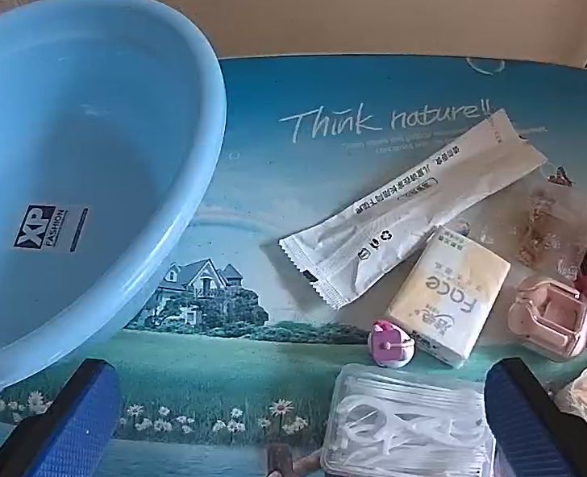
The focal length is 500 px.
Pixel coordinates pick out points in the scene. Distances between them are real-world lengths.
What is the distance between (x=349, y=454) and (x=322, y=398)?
38 millimetres

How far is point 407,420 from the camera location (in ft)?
0.696

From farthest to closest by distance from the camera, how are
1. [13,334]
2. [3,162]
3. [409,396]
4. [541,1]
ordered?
[541,1] > [3,162] > [13,334] > [409,396]

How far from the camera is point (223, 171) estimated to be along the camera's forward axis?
31.2 centimetres

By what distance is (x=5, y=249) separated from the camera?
0.281 meters

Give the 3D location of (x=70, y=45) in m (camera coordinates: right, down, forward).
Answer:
(-0.148, -0.126, 0.286)

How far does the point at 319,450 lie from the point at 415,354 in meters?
0.070

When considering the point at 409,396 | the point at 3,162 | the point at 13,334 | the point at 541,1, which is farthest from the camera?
the point at 541,1

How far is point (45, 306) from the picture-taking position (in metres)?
0.263

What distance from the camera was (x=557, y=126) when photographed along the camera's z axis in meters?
0.332

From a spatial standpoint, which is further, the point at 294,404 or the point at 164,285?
the point at 164,285

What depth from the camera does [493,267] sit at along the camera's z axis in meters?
0.250

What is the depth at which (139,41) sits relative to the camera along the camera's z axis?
269 mm

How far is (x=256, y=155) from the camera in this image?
1.046ft

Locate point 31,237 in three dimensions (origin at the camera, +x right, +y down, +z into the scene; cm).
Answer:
(-16.7, 0.0, 28.5)

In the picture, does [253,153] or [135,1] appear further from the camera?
[253,153]

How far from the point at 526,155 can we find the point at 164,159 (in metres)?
0.236

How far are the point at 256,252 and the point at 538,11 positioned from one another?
70.0cm

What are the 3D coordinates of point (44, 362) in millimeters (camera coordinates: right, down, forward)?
(-88, 44, 157)

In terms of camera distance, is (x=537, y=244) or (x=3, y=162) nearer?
(x=537, y=244)

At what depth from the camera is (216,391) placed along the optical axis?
0.792ft

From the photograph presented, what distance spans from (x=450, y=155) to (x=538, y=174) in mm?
69

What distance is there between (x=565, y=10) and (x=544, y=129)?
52.9cm
